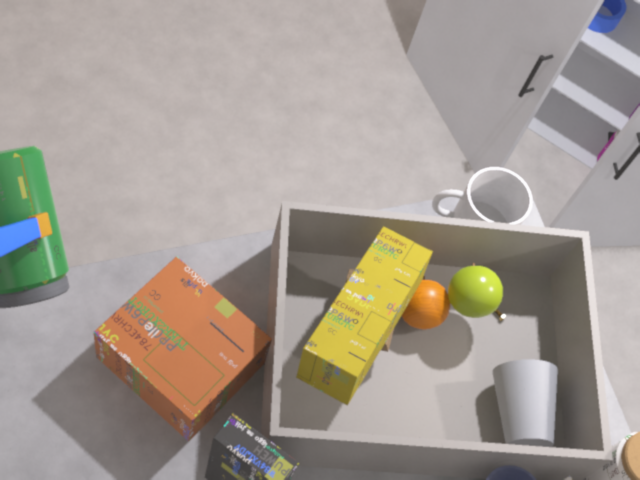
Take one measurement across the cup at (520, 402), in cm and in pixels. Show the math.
True size ≈ 6.9 cm
Edges: (498, 401), (555, 404)
Size in pixels = √((555 - 498)² + (404 - 401)²) = 57 px
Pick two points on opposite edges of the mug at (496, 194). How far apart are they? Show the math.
True size ≈ 11.3 cm
Edges: (448, 190), (531, 198)
Size in pixels = √((531 - 448)² + (198 - 190)²) = 83 px
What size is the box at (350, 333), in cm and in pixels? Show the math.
True size ≈ 21.9 cm
Edges: (318, 389), (407, 239)
Size in pixels = √((407 - 318)² + (389 - 239)²) = 174 px
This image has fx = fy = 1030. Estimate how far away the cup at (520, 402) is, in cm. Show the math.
Depth = focal length × true size / size in pixels = 1030 × 6.9 / 57 = 124.7 cm
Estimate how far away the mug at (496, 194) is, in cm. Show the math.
Depth = focal length × true size / size in pixels = 1030 × 11.3 / 83 = 140.2 cm
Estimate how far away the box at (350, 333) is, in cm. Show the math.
Depth = focal length × true size / size in pixels = 1030 × 21.9 / 174 = 129.6 cm
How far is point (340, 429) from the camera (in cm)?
127.8
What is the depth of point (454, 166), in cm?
260.0
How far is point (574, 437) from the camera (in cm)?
128.5
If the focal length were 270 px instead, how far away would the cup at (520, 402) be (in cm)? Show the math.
Depth = focal length × true size / size in pixels = 270 × 6.9 / 57 = 32.7 cm
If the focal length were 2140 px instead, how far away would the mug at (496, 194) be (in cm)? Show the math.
Depth = focal length × true size / size in pixels = 2140 × 11.3 / 83 = 291.3 cm
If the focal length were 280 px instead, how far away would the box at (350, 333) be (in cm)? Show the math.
Depth = focal length × true size / size in pixels = 280 × 21.9 / 174 = 35.2 cm
